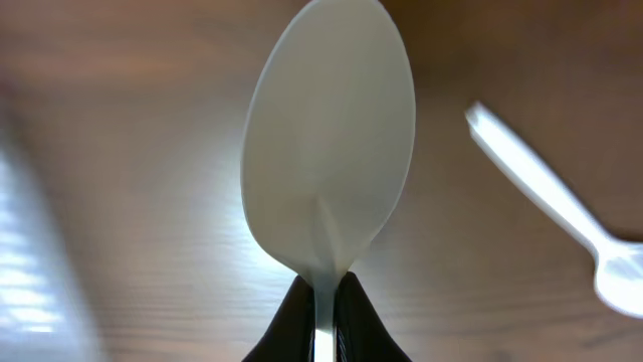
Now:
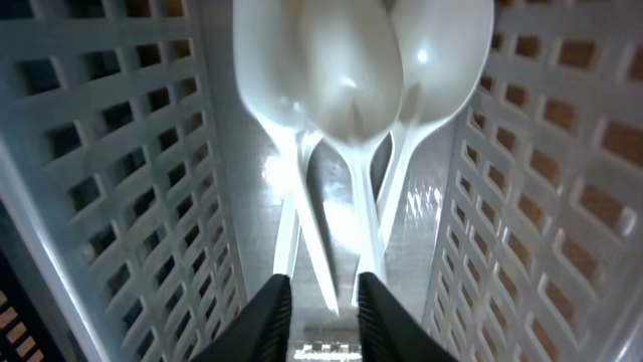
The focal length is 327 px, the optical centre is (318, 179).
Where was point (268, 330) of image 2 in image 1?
on the gripper
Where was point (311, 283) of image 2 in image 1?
out of view
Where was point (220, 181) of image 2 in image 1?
out of view
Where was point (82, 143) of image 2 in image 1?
out of view
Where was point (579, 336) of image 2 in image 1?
out of view
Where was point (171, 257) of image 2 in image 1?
out of view
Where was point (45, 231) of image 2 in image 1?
out of view
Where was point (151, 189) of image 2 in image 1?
out of view
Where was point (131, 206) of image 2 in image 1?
out of view
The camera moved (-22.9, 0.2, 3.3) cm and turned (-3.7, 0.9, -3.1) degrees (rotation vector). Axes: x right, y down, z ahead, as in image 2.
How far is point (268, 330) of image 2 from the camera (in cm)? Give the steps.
Match in image 1: it moves with the camera, so can't triangulate
Depth ≈ 6.5 cm
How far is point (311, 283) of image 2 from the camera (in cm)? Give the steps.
Match in image 1: out of view, so can't triangulate
Depth ≈ 17.6 cm
